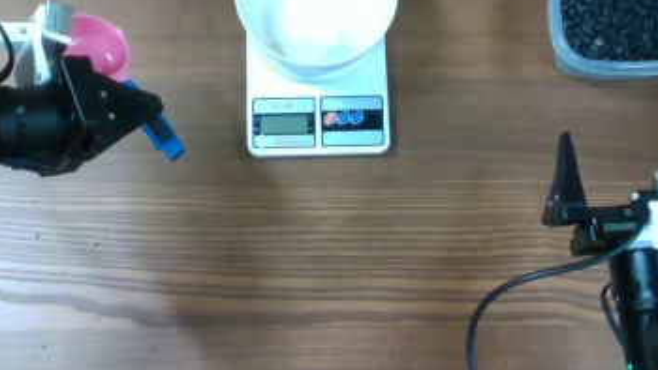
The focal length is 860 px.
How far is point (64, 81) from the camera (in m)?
0.666
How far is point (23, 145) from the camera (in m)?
0.657
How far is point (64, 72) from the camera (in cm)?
66.4
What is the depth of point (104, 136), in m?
0.688
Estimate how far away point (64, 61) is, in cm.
66.5
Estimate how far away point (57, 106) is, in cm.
67.1
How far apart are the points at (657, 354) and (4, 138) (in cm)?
50.6
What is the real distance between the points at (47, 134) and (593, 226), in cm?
43.4
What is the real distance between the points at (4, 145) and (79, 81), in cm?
7.5
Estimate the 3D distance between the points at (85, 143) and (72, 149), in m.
0.012
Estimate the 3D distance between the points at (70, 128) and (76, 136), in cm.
1.0
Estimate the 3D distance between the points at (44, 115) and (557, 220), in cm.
42.0
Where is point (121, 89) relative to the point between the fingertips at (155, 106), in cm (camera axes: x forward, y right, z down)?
-2.7, -2.4, -1.4
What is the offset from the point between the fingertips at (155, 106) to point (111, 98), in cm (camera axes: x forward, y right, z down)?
-1.9, -3.4, -0.6
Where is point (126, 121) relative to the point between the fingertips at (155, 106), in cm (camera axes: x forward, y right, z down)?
-4.0, -1.7, 1.4
